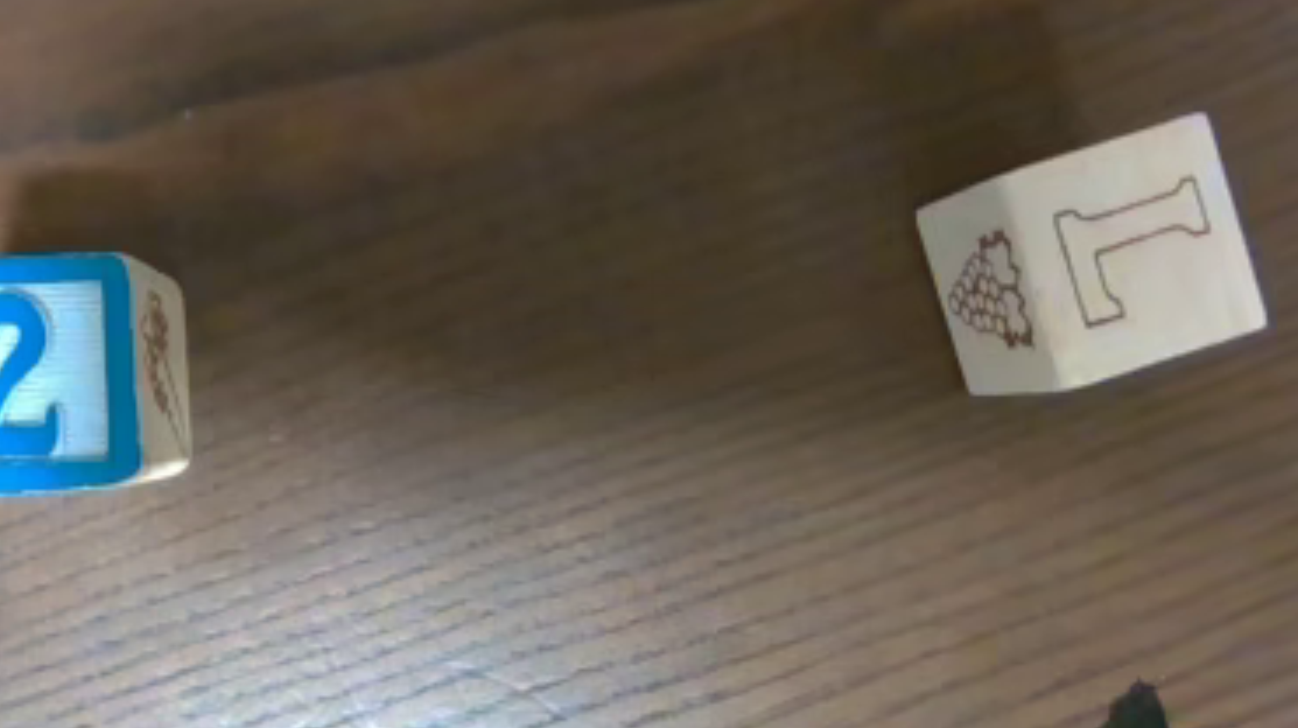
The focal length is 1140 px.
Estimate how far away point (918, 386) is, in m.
0.181
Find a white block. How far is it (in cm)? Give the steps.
Pixel: (1089, 250)
Edge pixels: (1059, 160), (1124, 371)
Apparent span = sqrt((1124 - 1059)**2 + (371 - 160)**2) = 221 px
Physical span ~ 2.9 cm
Depth = focal length * physical span / apparent span = 1140 * 2.9 / 221 = 15.0 cm
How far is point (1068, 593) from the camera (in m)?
0.182
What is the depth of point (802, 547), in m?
0.180
